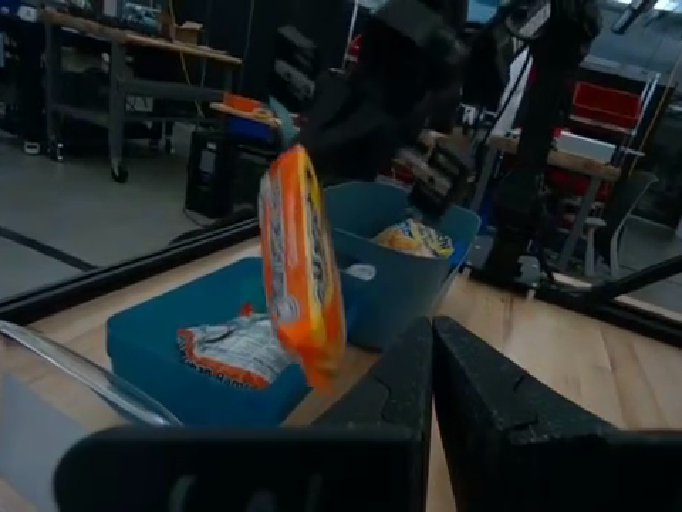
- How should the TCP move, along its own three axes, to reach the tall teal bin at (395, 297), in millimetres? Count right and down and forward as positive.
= [-10, 131, 308]
